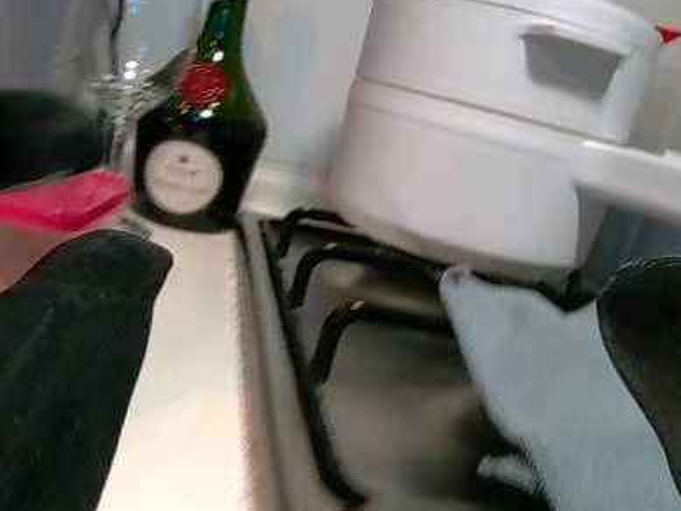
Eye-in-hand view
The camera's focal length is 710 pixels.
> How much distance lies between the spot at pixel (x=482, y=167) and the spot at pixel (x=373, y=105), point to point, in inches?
3.2 inches
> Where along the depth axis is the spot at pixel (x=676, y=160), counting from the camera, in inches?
15.1 inches
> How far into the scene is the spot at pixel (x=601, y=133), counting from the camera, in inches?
16.1 inches
